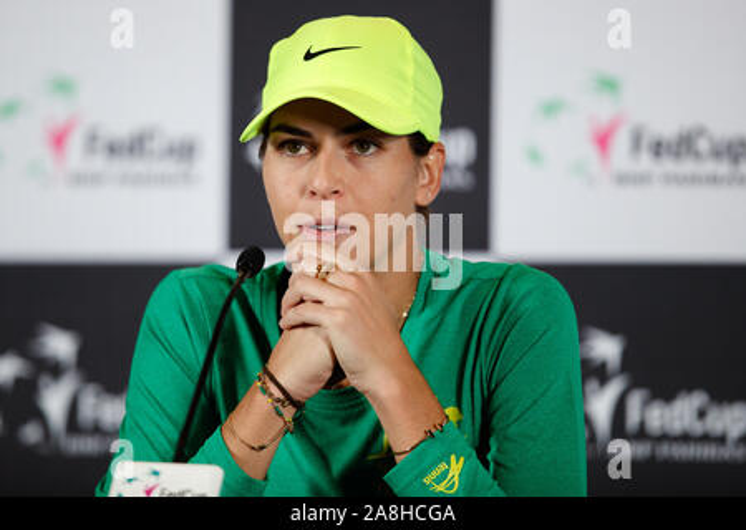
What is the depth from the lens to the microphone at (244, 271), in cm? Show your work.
Edge pixels: (260, 247), (174, 459)
True size across the view ≈ 19.1 cm
Apparent size = √((260 − 174)² + (459 − 247)²) = 229 px
Focal length ≈ 5830 px
Depth = focal length × true size / apparent size = 5830 × 19.1 / 229 = 486.3 cm
